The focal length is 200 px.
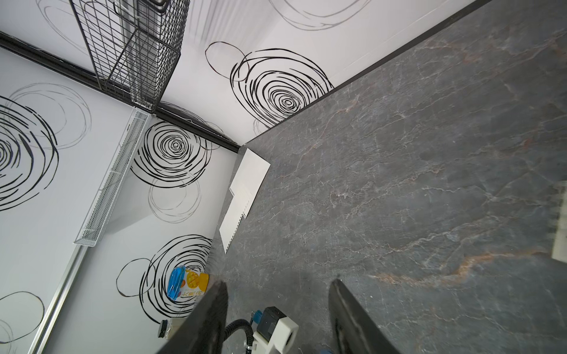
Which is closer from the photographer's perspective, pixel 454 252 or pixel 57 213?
pixel 454 252

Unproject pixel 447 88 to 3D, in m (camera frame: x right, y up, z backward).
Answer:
(0.214, 0.103, -0.248)

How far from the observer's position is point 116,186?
2.165 ft

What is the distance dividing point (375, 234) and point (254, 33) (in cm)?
42.6

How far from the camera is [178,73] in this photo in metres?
0.605

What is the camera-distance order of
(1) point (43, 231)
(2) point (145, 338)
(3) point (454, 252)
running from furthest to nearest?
(2) point (145, 338) → (1) point (43, 231) → (3) point (454, 252)

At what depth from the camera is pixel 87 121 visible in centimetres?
68.1

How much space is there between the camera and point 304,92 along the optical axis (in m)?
0.530

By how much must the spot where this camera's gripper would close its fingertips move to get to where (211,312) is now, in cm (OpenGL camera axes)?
(-2.6, 0.3, 2.1)

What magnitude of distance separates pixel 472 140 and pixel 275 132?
0.479 meters

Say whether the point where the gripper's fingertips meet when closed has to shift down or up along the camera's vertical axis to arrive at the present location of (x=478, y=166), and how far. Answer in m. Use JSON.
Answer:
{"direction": "up", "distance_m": 0.060}

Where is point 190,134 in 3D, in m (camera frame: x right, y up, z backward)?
(-0.379, 0.169, -0.860)

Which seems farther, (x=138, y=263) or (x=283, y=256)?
(x=138, y=263)

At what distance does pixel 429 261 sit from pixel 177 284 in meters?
0.675

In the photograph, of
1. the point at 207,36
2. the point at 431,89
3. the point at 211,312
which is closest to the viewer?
the point at 211,312

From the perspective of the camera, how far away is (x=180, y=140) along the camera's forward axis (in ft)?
2.744

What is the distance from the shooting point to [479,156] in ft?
0.664

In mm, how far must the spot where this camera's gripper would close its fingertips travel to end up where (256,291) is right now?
400

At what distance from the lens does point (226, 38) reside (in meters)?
0.449

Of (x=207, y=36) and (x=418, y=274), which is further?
(x=207, y=36)

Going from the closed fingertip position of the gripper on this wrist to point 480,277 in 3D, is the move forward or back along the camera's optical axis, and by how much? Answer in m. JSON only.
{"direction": "forward", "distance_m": 0.080}

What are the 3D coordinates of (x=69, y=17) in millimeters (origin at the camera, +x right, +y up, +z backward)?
(-508, 362, -483)

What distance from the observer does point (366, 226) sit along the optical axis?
0.278m

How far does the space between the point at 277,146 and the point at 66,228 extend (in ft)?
2.321

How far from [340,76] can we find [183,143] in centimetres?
67.4

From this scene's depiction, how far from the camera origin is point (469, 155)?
0.209m

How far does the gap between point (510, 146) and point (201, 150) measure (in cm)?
89.0
